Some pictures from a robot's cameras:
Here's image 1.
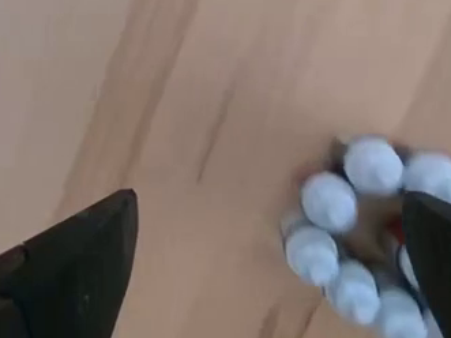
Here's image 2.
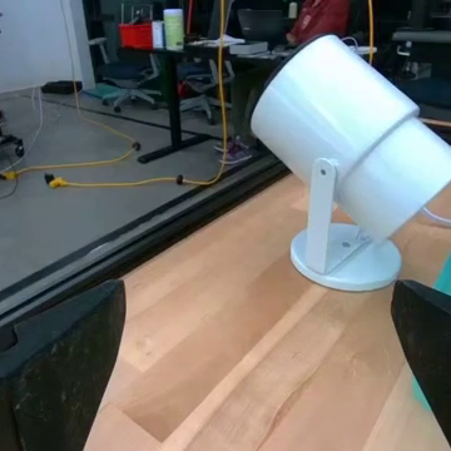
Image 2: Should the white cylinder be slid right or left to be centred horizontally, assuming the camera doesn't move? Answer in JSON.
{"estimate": "left"}

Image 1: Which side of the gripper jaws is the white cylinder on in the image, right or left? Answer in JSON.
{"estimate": "right"}

